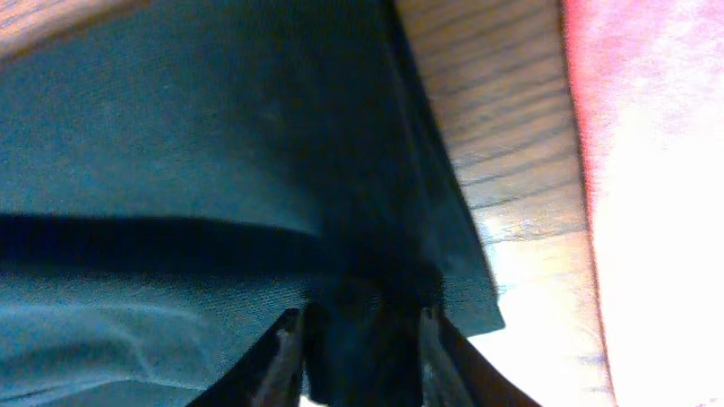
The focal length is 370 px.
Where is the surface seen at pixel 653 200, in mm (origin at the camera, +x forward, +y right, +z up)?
(107, 87, 0)

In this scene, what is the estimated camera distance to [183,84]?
3.97 inches

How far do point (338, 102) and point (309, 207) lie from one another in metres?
0.03

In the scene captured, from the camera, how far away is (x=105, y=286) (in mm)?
121

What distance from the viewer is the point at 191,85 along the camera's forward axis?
0.10 meters

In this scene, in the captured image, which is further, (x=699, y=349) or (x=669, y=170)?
(x=699, y=349)

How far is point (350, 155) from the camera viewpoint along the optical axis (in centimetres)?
10.5

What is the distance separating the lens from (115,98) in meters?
0.10

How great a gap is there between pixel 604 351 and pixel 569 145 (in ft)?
0.27

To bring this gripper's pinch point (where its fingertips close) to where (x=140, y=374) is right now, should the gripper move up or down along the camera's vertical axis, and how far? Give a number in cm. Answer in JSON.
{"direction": "down", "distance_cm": 3.2}

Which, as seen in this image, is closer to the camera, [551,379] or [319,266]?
[319,266]

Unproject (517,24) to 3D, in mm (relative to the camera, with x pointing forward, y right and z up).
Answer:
(93, 40, 45)

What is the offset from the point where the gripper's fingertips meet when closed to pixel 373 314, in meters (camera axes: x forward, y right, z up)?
(0.021, 0.005, -0.001)

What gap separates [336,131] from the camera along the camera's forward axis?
10.3cm

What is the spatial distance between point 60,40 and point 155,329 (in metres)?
0.10

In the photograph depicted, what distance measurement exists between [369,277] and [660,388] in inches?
4.67

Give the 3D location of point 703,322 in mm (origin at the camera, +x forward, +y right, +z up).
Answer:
(121, 115, -40)

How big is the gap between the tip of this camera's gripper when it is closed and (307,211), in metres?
0.04

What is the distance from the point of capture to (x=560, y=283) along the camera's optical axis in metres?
0.12

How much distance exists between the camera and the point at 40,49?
4.06 inches

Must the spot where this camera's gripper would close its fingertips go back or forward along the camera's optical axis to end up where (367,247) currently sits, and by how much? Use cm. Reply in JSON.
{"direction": "forward", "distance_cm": 2.1}

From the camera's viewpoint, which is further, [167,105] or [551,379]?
[551,379]

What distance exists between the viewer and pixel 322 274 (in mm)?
119

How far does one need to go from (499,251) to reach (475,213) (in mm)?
16
